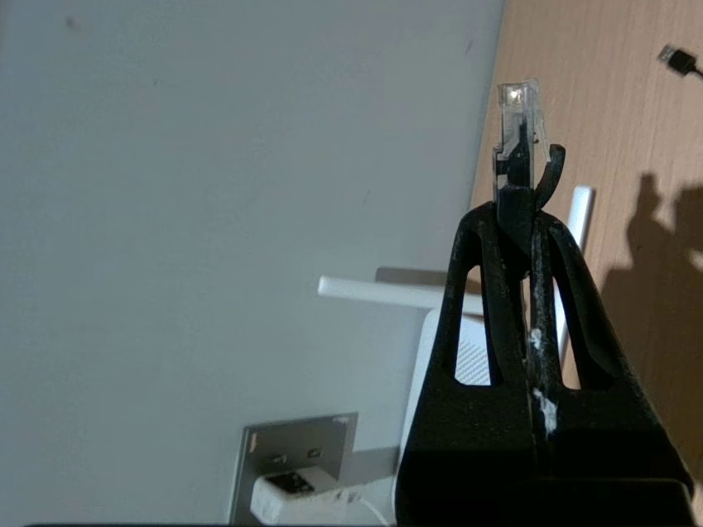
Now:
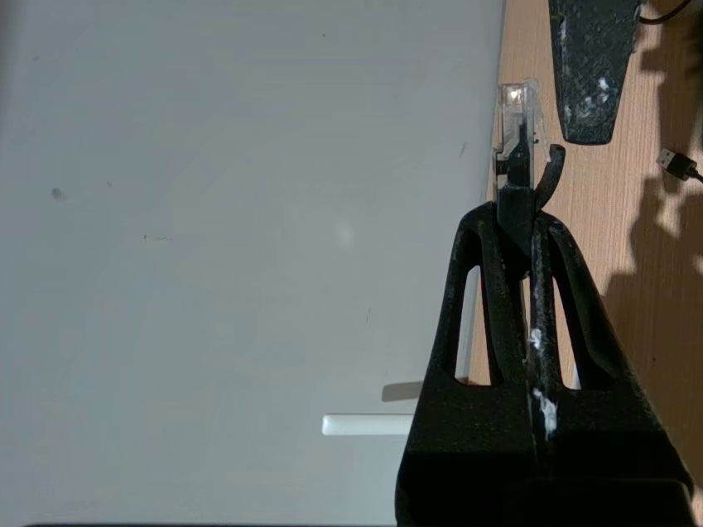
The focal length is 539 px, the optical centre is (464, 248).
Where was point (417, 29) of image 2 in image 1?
out of view
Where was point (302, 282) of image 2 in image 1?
[307, 154]
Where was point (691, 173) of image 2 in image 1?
[690, 68]
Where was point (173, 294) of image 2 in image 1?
[183, 146]
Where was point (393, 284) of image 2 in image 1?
[394, 170]
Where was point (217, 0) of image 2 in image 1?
out of view
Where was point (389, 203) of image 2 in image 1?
[395, 90]
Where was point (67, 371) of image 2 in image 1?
[80, 205]
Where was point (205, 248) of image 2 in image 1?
[216, 106]
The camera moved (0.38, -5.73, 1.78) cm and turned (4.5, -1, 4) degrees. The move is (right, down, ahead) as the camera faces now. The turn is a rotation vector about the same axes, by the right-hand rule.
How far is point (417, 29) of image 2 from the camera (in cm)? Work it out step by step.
Match in image 1: out of view, so can't triangulate
Depth by eye ≈ 47.1 cm
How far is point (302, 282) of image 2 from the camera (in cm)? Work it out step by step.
Match in image 1: (307, 154)
Lens distortion: small
Without the rotation = (307, 154) rotated by (-4.5, 1, -4) degrees = (314, 208)
Disparity in y = 208 - 282 = -74 px
Pixels from centre = 208 - 248 = -40 px
Depth = (focal length × move down - pixels from centre × move ahead) / disparity = (539 × (-5.73) - (-40) × 1.78) / (-74) = (-3088.47 - (-71.2)) / (-74) = -3017.27 / (-74) = 40.8 cm
